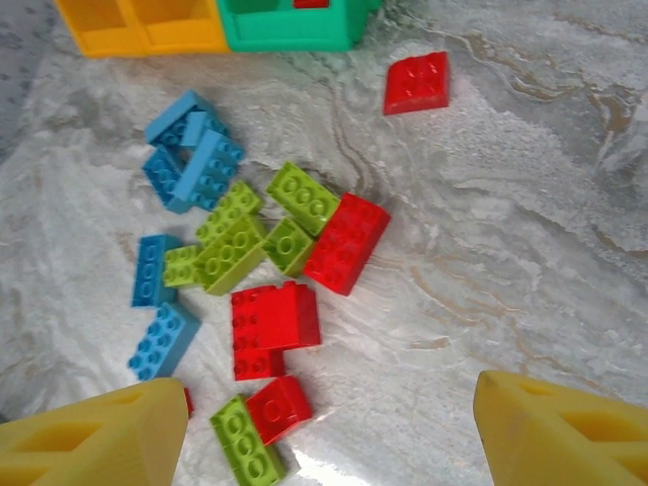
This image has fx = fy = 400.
Operator check: the red block at (351, 233) left or right of TCP? -> From what I can see, right.
How close are the fingertips to the red lego at (277, 407), distance-wise? -> 7.1 inches away.
How far must I push the gripper forward so the fingertips line up with the red block at (351, 233)? -> 6.7 inches along the approach axis.
